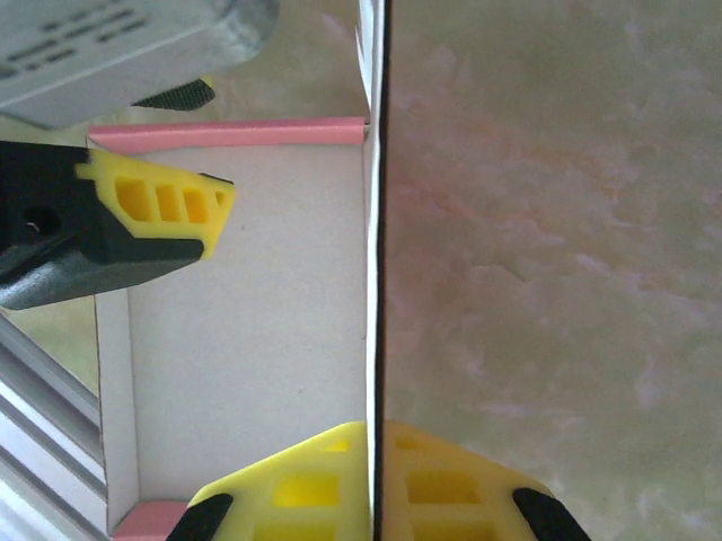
<question>To grab the box @ (248,361), do I steer left or right?
[A] left
[B] right</question>
<answer>A</answer>
